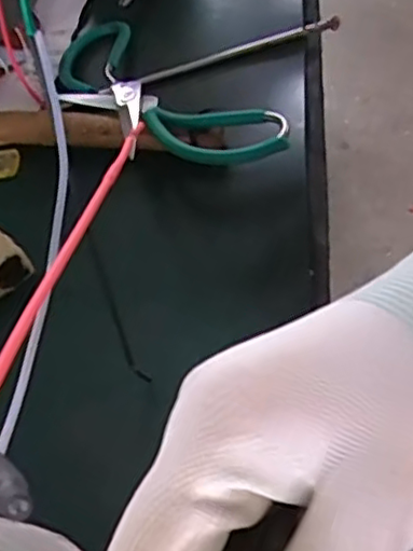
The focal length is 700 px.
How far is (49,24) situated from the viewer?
1.984 ft

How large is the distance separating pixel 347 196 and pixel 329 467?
1.413 meters

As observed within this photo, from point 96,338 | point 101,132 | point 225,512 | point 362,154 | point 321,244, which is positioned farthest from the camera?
point 362,154

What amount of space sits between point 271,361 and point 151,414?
220 mm

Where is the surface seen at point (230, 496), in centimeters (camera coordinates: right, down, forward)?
(0.6, 5.1, 16.7)

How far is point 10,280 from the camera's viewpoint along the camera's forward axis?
432 mm

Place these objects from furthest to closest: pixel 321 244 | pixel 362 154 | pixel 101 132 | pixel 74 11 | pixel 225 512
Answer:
1. pixel 362 154
2. pixel 74 11
3. pixel 101 132
4. pixel 321 244
5. pixel 225 512

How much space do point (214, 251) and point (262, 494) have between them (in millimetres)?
290

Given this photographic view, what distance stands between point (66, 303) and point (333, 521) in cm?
24.1

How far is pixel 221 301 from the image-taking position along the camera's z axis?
0.426 meters

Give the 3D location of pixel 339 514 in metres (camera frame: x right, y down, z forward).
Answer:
(0.031, 0.055, 0.162)

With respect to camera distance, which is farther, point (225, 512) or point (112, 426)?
point (112, 426)

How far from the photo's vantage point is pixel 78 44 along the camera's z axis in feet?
1.879

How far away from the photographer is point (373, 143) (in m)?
1.616

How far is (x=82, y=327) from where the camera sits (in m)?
0.379

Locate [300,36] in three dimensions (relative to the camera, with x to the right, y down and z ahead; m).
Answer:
(0.075, -0.190, 0.544)

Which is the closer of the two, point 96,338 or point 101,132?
point 96,338

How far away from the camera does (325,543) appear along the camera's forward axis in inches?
6.30

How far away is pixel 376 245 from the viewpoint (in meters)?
1.459

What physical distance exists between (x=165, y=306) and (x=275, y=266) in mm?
71

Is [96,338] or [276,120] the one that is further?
[276,120]

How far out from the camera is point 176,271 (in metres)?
0.445
